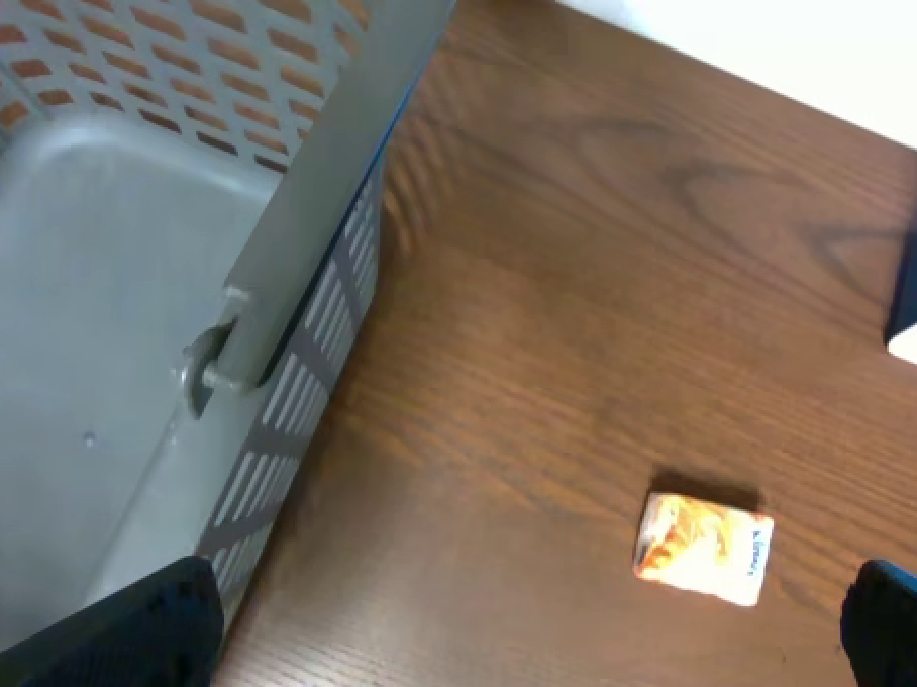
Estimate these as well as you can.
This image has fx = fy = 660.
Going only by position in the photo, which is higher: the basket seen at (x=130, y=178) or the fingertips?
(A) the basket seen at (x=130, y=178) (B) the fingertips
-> (A) the basket seen at (x=130, y=178)
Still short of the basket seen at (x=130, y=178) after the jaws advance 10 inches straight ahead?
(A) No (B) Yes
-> (B) Yes
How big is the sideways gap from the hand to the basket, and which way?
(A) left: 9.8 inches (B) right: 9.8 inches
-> (A) left: 9.8 inches
